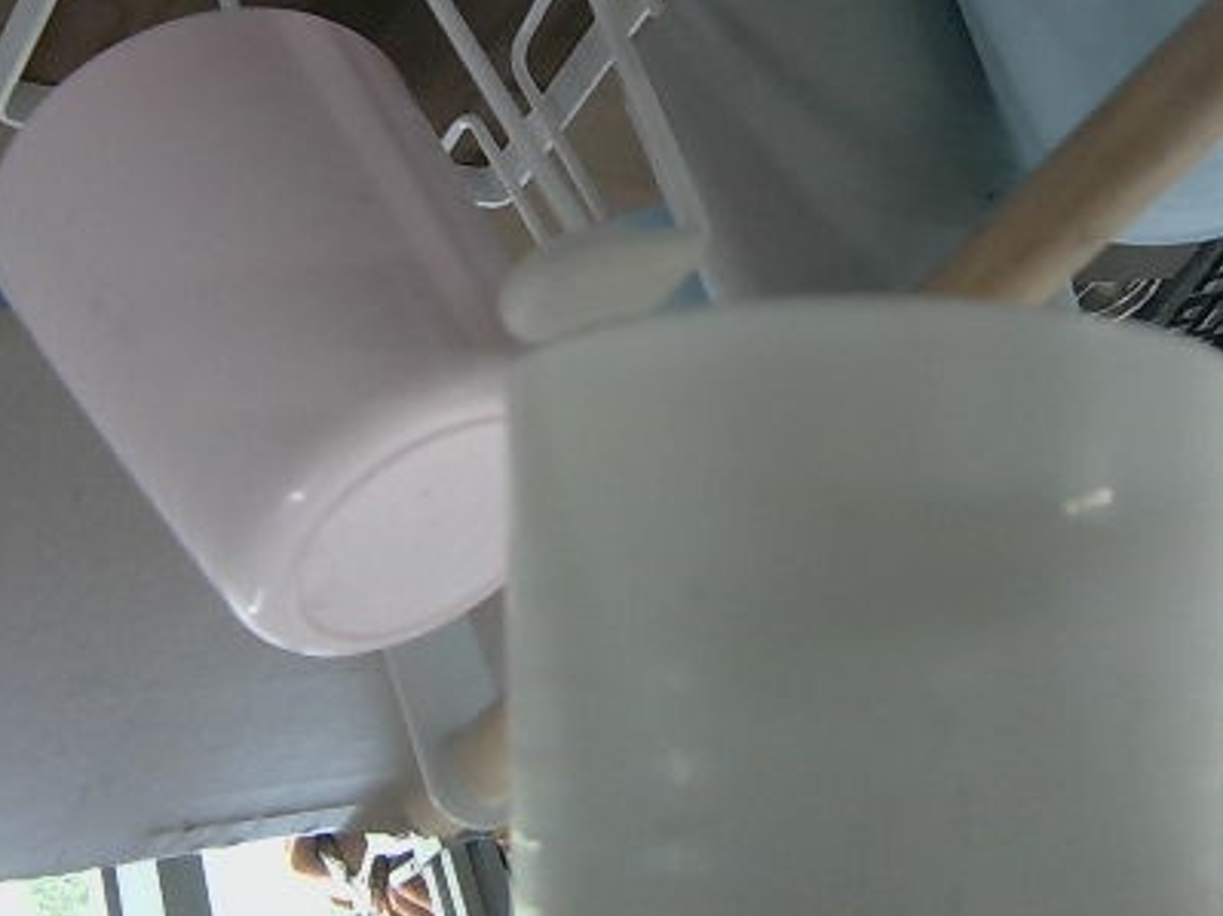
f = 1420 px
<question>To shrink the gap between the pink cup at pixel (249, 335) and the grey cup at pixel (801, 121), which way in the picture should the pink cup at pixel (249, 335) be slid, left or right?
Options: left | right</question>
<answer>right</answer>
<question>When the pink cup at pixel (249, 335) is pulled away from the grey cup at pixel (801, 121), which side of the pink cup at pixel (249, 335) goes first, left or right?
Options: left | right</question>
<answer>left</answer>
